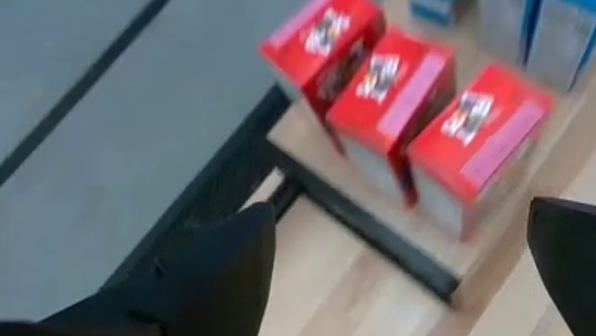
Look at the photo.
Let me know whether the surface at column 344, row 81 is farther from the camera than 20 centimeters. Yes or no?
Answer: Yes.
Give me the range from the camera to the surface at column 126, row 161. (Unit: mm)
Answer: It's roughly 1737 millimeters from the lens.
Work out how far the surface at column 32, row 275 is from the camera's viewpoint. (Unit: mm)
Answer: It's roughly 1697 millimeters from the lens.
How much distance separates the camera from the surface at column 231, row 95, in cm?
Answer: The camera is 169.8 centimeters from the surface at column 231, row 95.
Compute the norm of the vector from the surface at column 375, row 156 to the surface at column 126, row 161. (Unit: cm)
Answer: Somewhere around 157.6 centimeters.
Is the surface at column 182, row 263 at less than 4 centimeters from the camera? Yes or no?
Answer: No.
